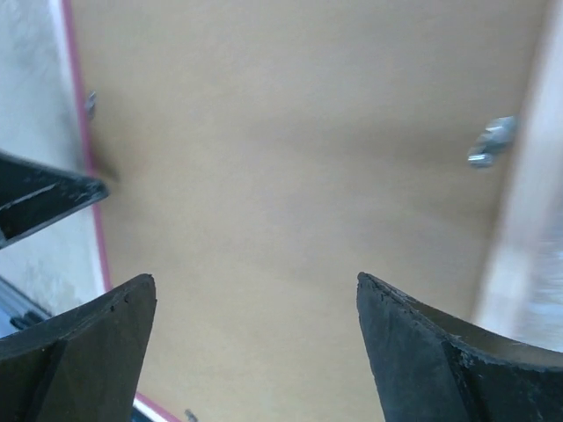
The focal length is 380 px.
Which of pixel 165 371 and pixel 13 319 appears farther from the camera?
pixel 13 319

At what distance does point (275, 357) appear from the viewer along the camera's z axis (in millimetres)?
284

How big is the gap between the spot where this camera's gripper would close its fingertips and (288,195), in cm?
9.8

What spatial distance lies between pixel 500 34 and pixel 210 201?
0.193 meters

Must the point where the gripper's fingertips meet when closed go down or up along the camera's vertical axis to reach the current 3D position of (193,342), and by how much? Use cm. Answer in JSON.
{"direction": "down", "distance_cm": 8.9}

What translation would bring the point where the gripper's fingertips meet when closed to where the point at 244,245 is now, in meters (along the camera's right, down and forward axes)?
(-0.016, -0.004, 0.121)

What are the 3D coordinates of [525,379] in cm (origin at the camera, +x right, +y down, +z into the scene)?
(3.5, 2.4, 5.6)

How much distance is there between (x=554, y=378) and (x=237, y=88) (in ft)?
0.709

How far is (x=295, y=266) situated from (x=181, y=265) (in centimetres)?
11.3

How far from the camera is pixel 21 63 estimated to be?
365 millimetres

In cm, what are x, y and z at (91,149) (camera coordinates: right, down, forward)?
(-17.4, -5.6, 33.9)

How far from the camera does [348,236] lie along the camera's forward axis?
0.731ft

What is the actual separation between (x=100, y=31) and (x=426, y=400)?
1.048 ft

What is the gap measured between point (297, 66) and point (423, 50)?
6.5 cm

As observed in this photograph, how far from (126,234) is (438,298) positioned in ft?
0.882

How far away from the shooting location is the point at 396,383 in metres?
0.106

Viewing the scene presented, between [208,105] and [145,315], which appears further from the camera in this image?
[208,105]

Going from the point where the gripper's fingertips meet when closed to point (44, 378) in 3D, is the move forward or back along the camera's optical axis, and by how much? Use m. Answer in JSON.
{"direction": "back", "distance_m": 0.079}

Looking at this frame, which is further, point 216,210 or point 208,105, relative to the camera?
point 216,210

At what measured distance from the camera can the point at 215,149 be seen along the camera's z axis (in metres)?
0.257

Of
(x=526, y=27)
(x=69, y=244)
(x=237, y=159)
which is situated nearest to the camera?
(x=526, y=27)

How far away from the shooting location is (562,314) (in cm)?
17.6

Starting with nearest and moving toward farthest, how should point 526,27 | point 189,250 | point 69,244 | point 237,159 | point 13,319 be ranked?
1. point 526,27
2. point 237,159
3. point 189,250
4. point 69,244
5. point 13,319

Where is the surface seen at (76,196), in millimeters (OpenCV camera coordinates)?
(-153, -11, 275)

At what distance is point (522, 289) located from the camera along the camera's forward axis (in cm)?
18.2

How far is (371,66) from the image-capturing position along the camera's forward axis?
18.9cm

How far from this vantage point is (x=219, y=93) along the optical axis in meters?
0.243
